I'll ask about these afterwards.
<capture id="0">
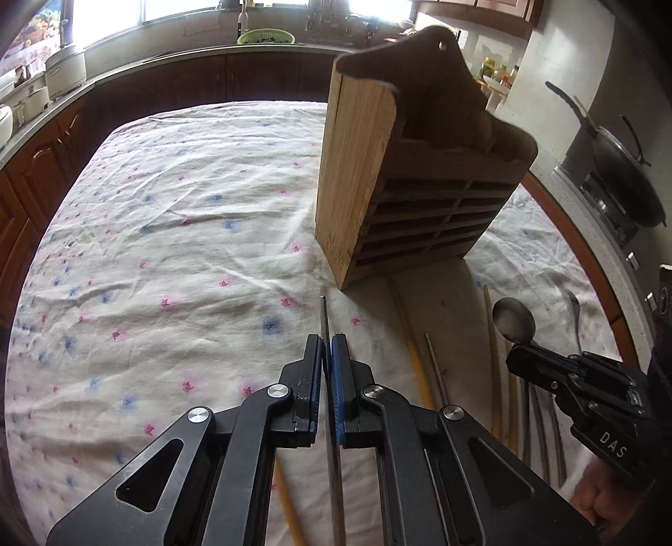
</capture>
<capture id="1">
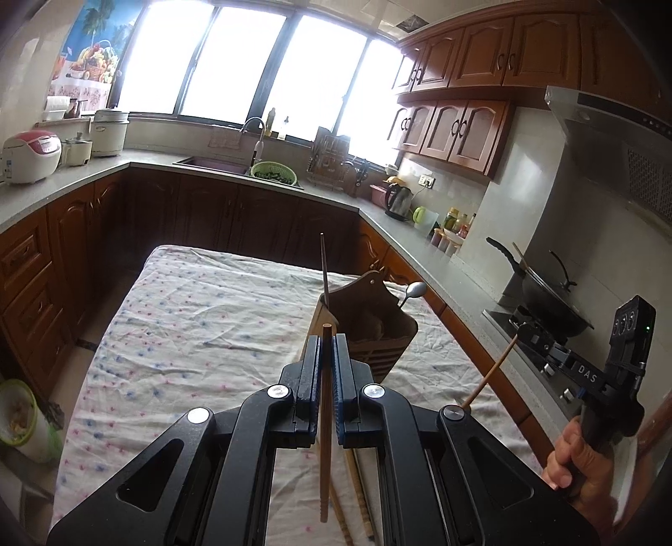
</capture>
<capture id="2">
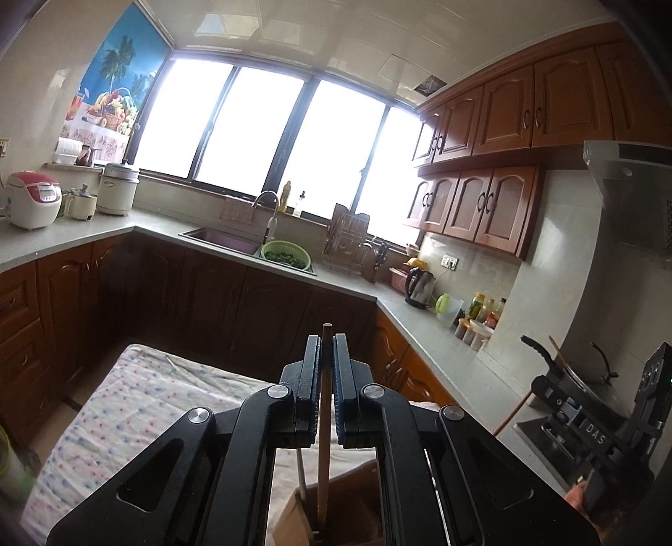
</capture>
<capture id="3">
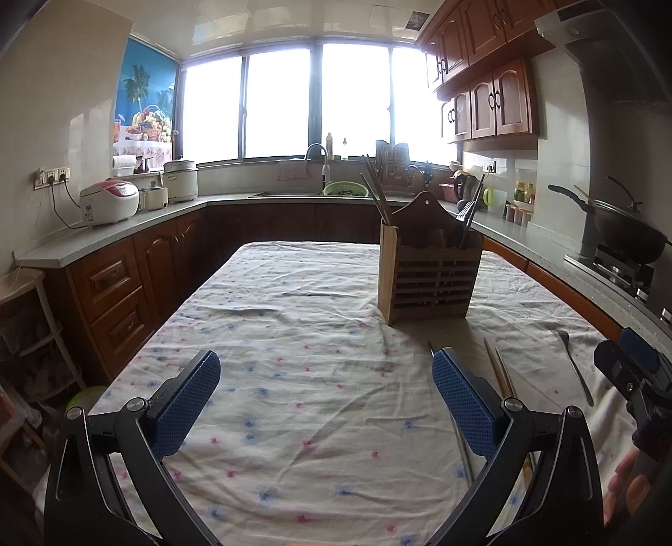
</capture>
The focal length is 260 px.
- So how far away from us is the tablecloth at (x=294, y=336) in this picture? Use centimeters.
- The camera is 33.4 cm from the tablecloth at (x=294, y=336).
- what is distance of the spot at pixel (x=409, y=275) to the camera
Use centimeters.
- Approximately 33.8 cm.
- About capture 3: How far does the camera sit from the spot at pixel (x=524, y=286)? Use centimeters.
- About 47.5 cm from the camera.
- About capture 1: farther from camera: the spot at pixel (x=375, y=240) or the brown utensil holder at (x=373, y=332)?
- The spot at pixel (x=375, y=240) is further away.
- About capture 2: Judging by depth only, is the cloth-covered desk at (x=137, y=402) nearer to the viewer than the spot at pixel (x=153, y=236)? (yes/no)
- yes
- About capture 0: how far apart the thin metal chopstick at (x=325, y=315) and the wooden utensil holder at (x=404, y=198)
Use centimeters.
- That's roughly 9.0 cm.
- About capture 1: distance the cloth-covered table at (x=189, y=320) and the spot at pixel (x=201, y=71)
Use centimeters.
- I'd say 216.7 cm.
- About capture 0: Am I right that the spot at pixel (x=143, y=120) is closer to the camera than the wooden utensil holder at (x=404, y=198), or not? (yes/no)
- no
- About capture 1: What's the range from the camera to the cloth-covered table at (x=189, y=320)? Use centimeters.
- Somewhere near 41.1 cm.
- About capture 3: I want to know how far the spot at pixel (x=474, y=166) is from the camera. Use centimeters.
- I'd estimate 175.6 cm.
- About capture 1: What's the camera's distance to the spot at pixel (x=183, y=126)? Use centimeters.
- It's about 151.2 cm away.
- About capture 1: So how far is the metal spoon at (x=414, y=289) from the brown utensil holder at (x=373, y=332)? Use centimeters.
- My estimate is 10.7 cm.
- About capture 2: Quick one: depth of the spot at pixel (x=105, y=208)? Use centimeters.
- Roughly 108.6 cm from the viewpoint.
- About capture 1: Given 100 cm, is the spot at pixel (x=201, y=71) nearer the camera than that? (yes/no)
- no
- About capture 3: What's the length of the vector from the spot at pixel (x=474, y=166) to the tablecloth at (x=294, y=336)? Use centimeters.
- Best guess: 217.0 cm.
